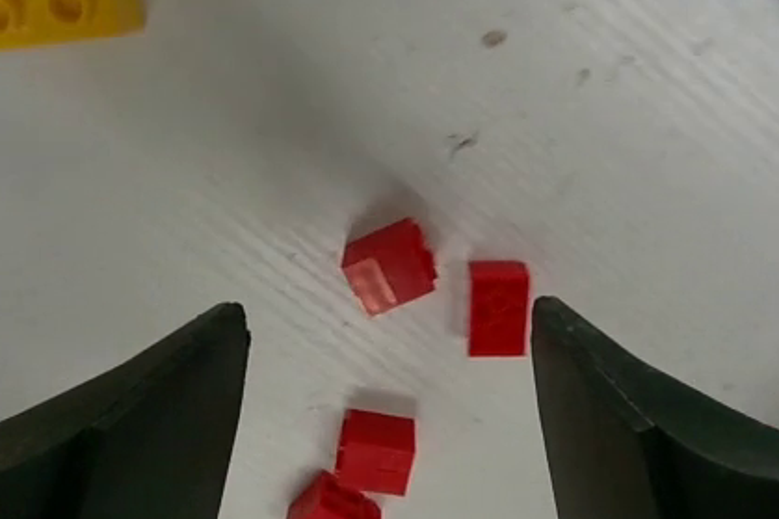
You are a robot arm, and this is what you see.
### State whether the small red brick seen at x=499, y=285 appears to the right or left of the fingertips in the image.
Right.

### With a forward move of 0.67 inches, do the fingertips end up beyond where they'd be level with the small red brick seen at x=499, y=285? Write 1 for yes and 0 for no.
0

